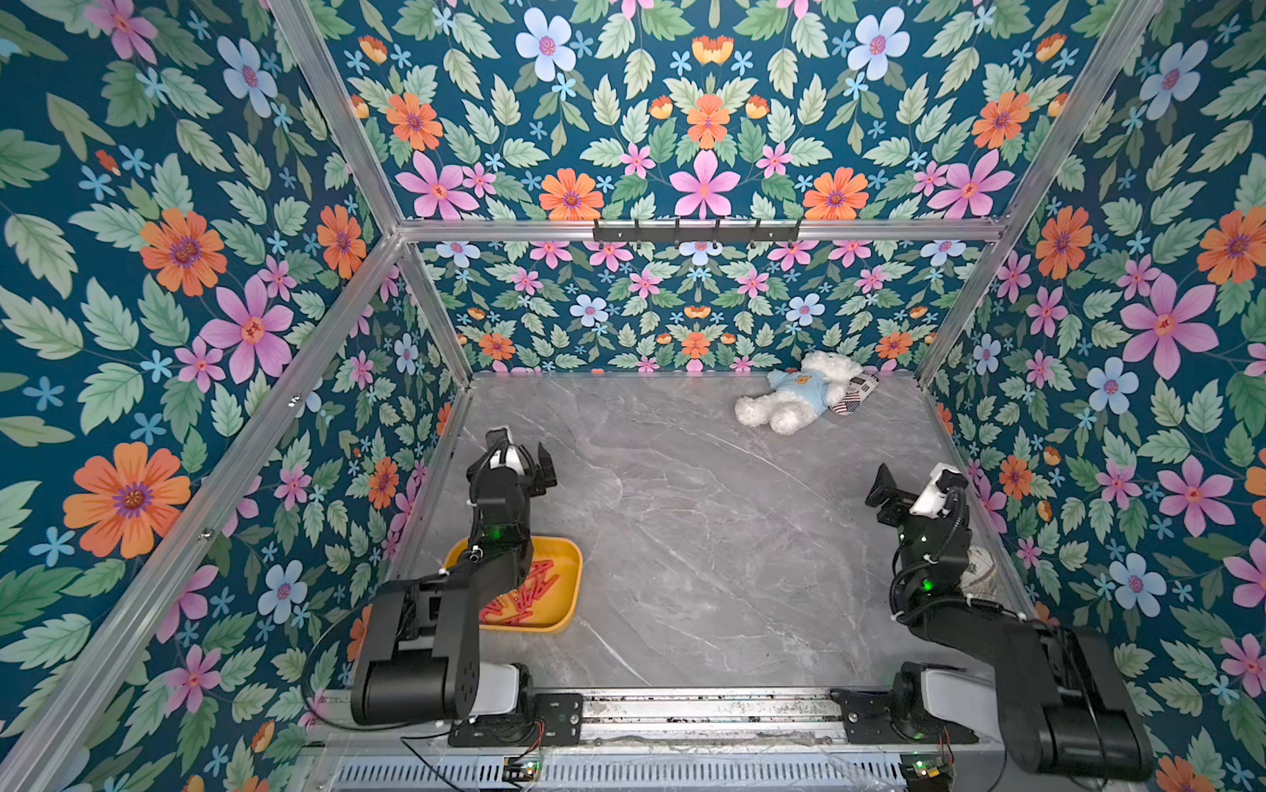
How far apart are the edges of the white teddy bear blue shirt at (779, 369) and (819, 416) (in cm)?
16.0
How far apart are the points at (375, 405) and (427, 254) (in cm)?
33.1
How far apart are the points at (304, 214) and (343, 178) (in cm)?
12.7
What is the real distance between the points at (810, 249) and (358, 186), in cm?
86.3
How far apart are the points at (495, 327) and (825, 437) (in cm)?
81.6
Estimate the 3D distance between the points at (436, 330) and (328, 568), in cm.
56.0
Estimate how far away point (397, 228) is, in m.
0.935
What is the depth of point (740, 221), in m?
0.948
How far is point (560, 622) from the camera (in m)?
0.788
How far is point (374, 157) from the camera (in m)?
0.854
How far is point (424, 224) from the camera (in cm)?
95.0
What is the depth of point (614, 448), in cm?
108.9
